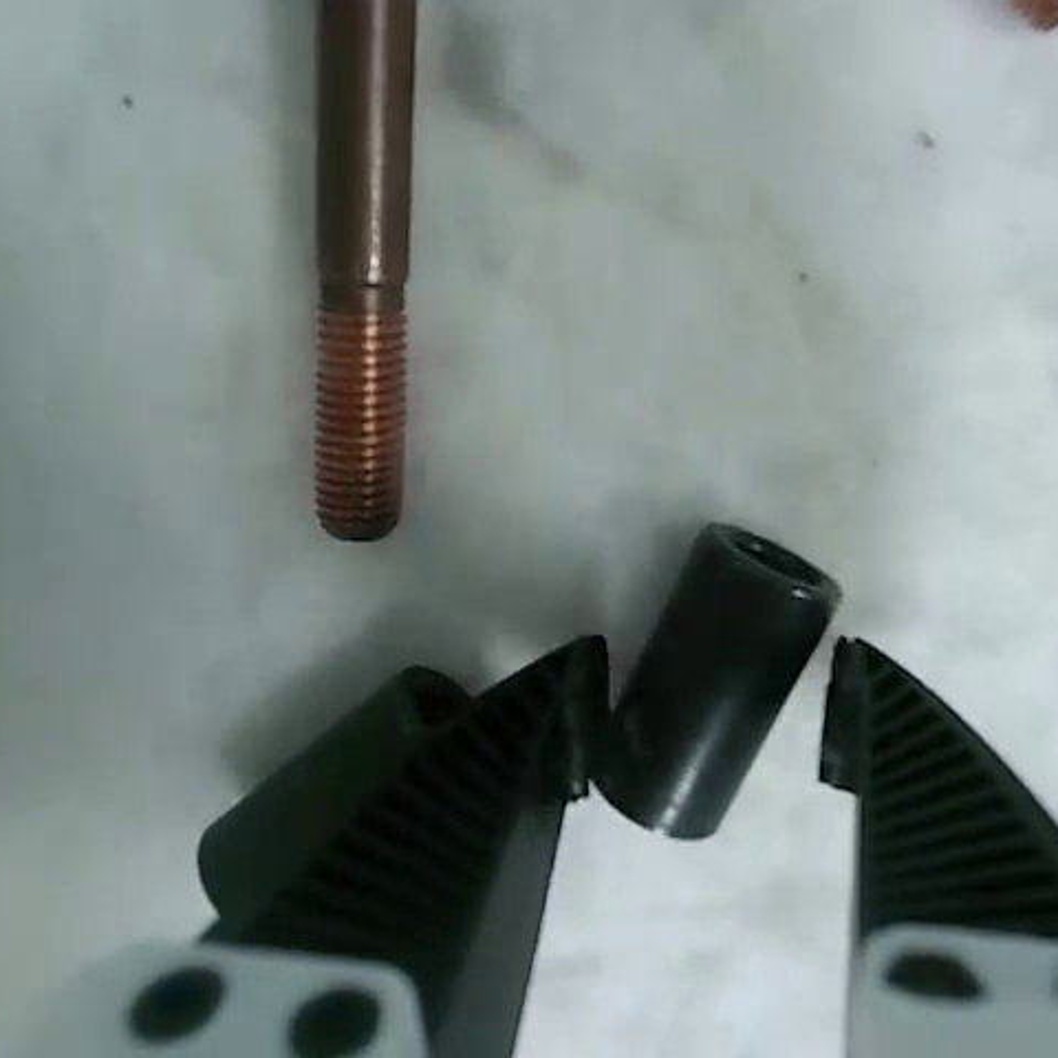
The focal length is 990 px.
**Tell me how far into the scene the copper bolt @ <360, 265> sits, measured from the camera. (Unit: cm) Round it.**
About 10cm

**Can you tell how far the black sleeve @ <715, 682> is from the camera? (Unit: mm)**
About 108mm

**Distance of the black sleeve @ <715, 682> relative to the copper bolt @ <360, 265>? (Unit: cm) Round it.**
About 6cm

